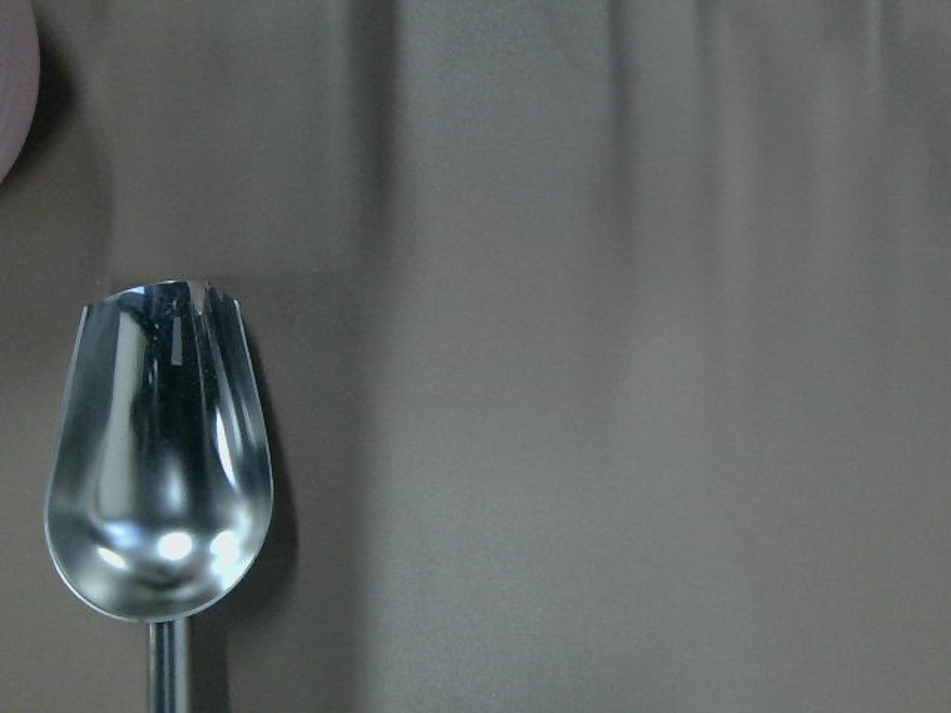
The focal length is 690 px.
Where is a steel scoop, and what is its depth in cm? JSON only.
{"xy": [156, 447], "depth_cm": 30.0}
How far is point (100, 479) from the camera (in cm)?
29.5
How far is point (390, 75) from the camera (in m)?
0.32
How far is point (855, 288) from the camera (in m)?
0.33
